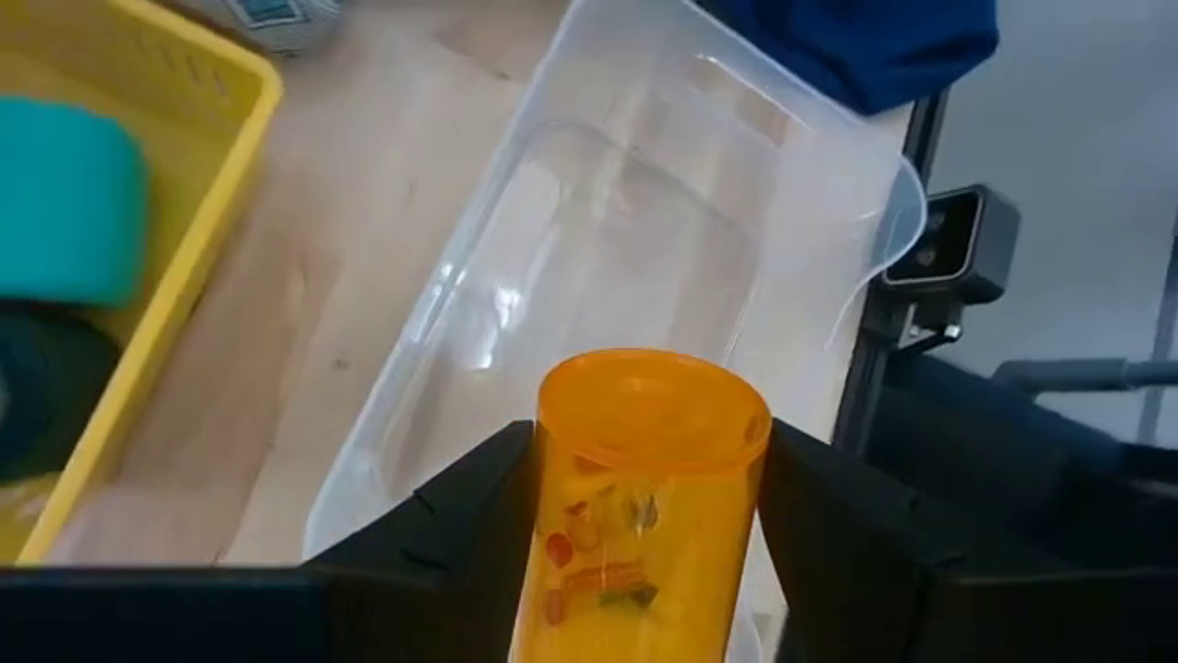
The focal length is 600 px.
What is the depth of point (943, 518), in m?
0.068
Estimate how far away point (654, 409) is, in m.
0.100
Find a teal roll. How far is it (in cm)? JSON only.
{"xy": [76, 185], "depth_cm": 15.7}
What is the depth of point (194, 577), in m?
0.034
